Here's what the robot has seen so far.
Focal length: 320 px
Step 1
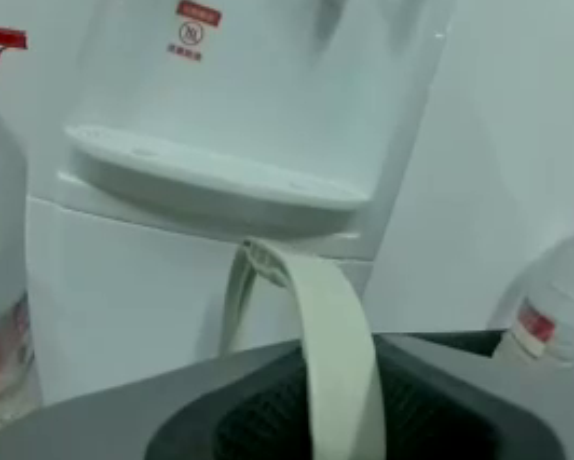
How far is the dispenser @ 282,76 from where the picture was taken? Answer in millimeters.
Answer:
241 millimeters.
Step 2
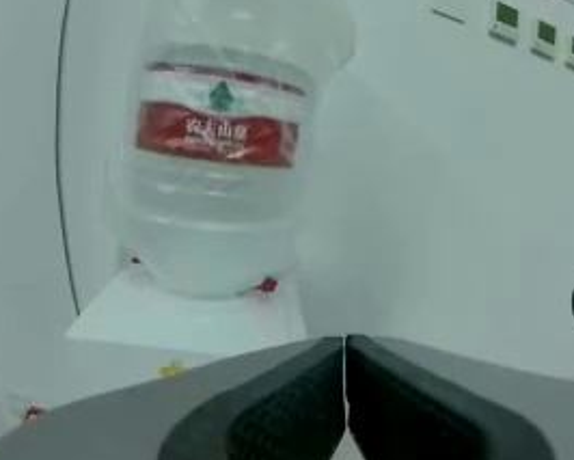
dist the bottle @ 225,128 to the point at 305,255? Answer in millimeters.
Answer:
It's about 351 millimeters.
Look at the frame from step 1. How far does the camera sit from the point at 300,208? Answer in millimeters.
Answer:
Roughly 241 millimeters from the viewpoint.
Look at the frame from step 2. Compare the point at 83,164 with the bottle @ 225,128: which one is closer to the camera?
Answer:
The bottle @ 225,128.
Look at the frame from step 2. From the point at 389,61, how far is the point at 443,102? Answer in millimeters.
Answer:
That's roughly 141 millimeters.
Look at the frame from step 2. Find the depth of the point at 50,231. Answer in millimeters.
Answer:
About 561 millimeters.
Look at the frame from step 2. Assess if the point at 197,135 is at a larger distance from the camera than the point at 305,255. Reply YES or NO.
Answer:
NO.
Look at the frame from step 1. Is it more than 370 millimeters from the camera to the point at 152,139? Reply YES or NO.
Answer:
NO.
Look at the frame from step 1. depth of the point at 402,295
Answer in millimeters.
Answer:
Close to 650 millimeters.
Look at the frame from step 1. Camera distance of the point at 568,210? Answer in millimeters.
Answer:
Roughly 661 millimeters.
